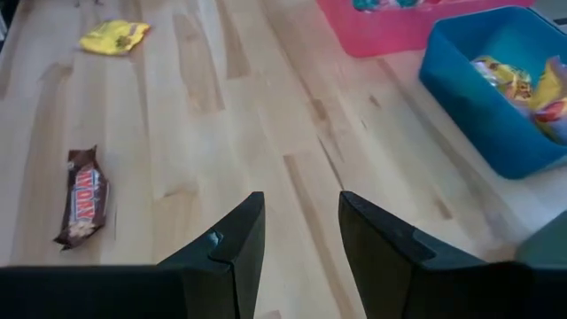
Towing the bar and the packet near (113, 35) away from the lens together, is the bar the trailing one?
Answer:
yes
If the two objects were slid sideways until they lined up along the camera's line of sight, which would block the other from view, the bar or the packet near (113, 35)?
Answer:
the bar
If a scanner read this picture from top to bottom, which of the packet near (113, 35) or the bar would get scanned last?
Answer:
the bar
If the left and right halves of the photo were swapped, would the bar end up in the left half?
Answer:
no
